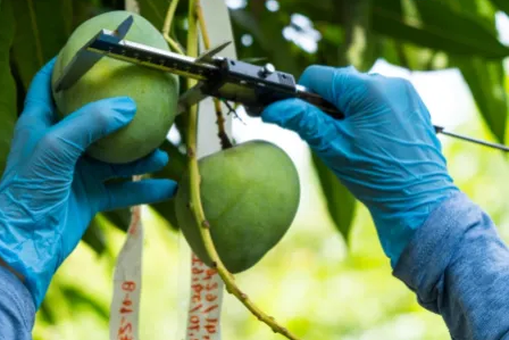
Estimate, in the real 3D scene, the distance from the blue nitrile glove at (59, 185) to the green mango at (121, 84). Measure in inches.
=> 3.4
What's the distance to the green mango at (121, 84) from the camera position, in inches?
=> 37.9
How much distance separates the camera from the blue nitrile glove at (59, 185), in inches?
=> 38.7
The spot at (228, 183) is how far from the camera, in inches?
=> 38.8
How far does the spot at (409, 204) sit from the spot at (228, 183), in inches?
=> 5.9
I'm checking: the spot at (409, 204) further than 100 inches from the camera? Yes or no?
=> No
